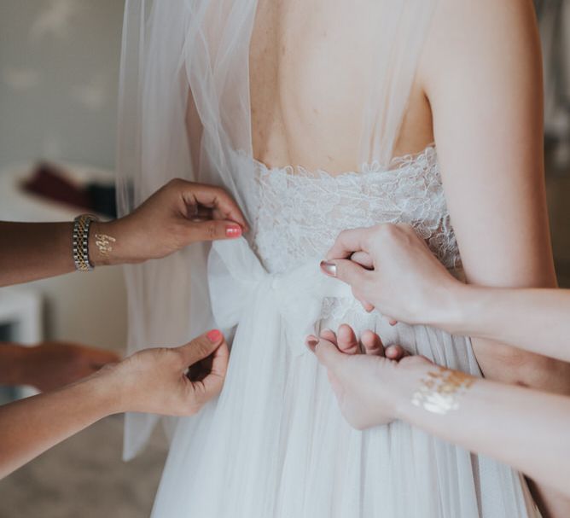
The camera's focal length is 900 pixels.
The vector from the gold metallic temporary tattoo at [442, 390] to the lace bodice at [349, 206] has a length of 24.0 centimeters.
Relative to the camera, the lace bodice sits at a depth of 101.6 centimeters.
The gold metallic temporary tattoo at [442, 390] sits 89.5 centimeters from the camera.
